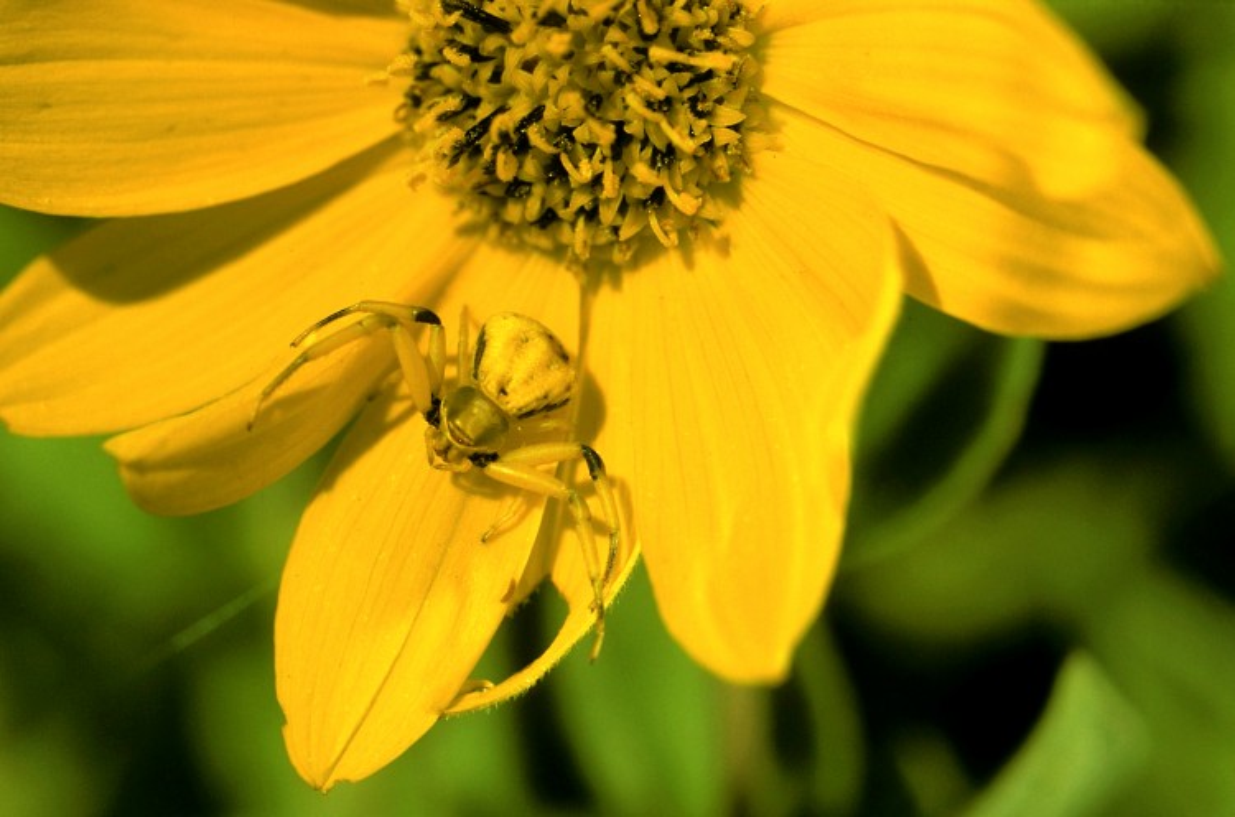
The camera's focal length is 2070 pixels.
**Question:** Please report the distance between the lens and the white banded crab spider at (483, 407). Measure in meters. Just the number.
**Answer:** 0.091

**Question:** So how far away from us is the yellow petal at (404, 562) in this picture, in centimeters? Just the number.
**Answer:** 9.2

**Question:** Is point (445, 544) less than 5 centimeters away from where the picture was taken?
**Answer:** no

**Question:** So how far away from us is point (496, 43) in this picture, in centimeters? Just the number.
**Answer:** 9.3

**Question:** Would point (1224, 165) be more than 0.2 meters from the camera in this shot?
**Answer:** no

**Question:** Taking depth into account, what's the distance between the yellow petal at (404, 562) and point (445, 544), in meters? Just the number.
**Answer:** 0.002

